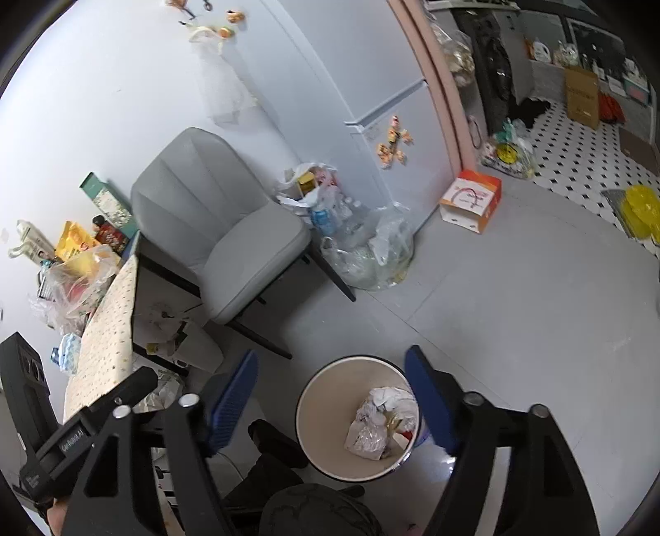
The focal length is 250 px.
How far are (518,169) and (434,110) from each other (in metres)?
0.538

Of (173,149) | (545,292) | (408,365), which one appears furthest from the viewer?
(173,149)

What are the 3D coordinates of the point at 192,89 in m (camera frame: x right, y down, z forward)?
(-0.574, -0.811, 0.707)

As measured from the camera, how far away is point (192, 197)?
858mm

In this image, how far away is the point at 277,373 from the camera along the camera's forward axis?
103.0 centimetres

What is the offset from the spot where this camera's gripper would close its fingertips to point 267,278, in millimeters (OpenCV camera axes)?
(-185, -50, 607)

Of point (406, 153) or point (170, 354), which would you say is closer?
point (406, 153)

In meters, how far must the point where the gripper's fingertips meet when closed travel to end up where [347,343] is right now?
0.855

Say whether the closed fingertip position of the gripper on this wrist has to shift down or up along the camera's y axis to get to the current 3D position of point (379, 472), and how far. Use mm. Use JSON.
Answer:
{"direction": "down", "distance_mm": 274}

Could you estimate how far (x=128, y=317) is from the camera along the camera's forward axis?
1.185 ft

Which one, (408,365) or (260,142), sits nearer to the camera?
(408,365)

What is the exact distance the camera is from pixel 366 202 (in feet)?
3.385

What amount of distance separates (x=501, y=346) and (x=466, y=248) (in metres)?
0.426

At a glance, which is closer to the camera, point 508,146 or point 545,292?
point 545,292

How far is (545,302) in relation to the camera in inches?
25.58

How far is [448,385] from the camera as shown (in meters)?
0.077

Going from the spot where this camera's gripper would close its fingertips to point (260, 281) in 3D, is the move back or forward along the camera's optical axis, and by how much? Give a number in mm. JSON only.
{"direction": "forward", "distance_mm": 601}

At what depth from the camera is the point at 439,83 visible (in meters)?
0.685

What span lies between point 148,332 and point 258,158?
3.545 ft

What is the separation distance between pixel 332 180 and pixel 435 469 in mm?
1148

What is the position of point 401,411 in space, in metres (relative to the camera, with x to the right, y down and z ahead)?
(0.179, 0.324, 0.562)

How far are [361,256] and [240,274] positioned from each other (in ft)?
1.412

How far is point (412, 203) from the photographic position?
3.094 feet

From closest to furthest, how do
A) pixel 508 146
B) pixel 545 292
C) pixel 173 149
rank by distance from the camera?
1. pixel 545 292
2. pixel 173 149
3. pixel 508 146

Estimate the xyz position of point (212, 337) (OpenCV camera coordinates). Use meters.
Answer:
(-0.685, 0.314, 1.339)

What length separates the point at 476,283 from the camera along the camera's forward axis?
82.8 cm

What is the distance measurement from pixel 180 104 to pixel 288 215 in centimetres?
71.7
